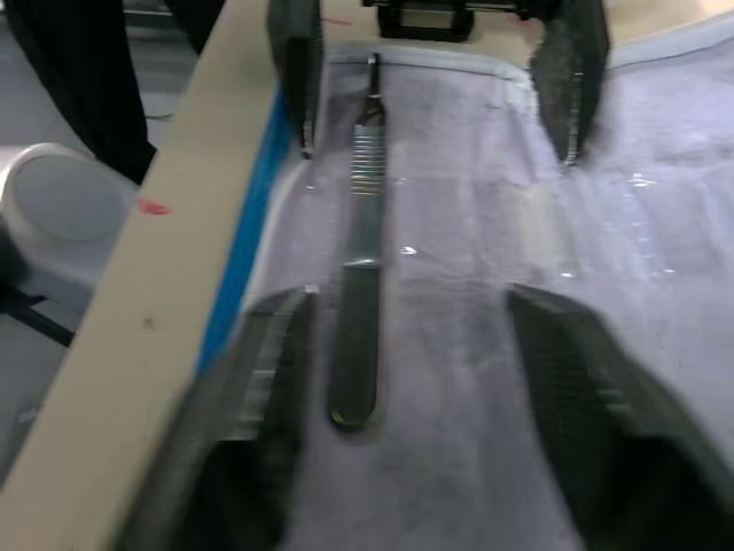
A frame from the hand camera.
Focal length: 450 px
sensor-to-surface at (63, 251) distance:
25 centimetres.
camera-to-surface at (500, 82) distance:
15 centimetres.
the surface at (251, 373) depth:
7 centimetres.
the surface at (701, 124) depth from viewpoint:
13 centimetres.
